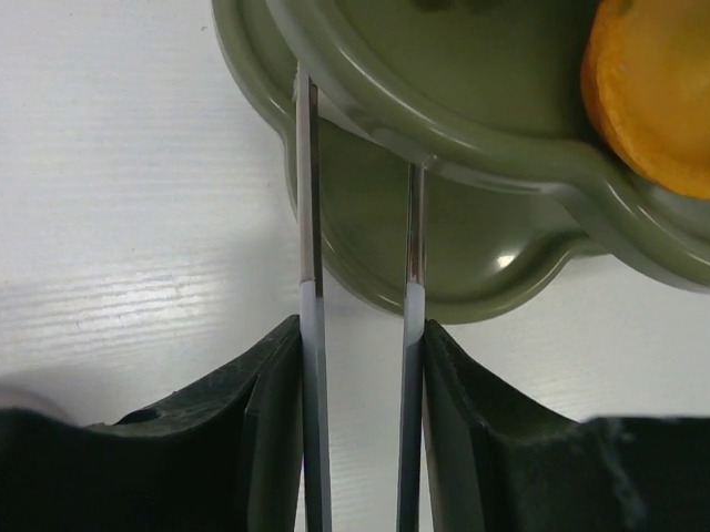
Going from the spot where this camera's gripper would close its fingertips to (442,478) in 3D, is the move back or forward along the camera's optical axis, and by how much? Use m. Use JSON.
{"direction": "back", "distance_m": 0.064}

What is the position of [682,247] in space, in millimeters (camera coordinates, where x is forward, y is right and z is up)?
(120, 85, 5)

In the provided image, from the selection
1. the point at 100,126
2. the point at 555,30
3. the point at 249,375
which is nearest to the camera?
the point at 249,375

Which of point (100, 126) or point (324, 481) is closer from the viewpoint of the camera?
point (324, 481)

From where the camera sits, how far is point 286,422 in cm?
10.5

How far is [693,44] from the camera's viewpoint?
4.29 inches

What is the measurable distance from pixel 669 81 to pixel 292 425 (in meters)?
0.119

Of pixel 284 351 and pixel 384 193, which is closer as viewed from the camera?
pixel 284 351

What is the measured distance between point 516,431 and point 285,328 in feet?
0.252

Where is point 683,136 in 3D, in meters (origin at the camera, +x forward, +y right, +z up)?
(0.108, 0.077, 0.030)

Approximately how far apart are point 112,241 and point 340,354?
118 millimetres

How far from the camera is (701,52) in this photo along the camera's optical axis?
110mm

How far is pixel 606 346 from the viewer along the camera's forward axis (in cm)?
27.2

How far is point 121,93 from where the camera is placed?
0.228 m

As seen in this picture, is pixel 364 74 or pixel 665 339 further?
pixel 665 339

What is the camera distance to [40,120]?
0.726ft

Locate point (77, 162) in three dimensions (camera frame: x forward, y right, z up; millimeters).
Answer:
(223, -125, 47)

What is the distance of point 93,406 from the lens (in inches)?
8.67

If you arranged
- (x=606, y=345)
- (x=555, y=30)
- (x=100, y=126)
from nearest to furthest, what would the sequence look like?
(x=555, y=30) → (x=100, y=126) → (x=606, y=345)

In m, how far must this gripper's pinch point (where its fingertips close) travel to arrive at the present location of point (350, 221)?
0.099

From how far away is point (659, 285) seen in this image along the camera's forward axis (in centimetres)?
28.2

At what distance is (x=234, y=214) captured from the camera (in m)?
0.236

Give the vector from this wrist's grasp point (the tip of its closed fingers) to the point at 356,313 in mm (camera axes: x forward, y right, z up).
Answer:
(96, -3, -6)

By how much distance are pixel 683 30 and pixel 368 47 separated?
74mm

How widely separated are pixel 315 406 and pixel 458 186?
16.3 centimetres

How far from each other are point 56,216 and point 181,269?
0.189 feet

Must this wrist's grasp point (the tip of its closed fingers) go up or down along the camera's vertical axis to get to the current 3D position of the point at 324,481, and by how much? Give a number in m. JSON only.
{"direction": "down", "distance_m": 0.037}
